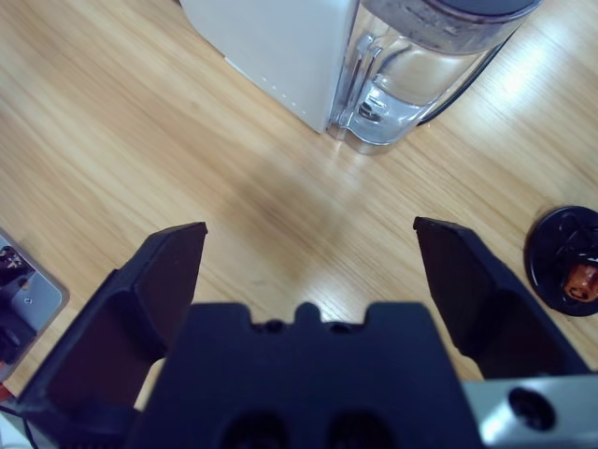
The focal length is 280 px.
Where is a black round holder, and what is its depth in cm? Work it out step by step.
Pixel: (565, 256)
Endpoints: (561, 208), (561, 311)
Size in the image = 311 - 208 = 103 px
True size ≈ 10.2 cm
Depth = focal length · true size / size in the image = 280 · 10.2 / 103 = 27.7 cm
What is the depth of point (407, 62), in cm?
15.2
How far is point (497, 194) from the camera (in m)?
0.282
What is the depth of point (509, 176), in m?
0.283
